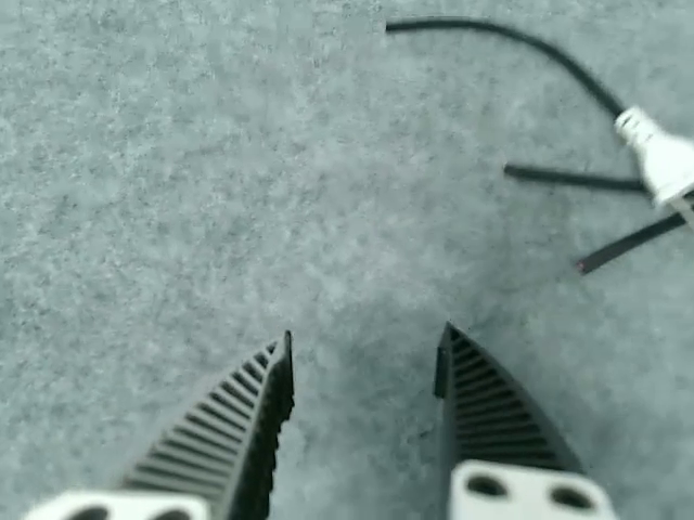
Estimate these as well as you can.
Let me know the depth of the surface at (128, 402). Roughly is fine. Roughly 16 cm from the viewpoint.
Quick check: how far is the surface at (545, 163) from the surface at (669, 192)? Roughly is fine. roughly 4 cm
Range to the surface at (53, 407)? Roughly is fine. 16 cm.
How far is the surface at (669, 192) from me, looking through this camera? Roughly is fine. About 16 cm from the camera.
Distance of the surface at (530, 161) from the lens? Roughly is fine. Close to 18 cm.
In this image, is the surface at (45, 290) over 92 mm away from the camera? yes
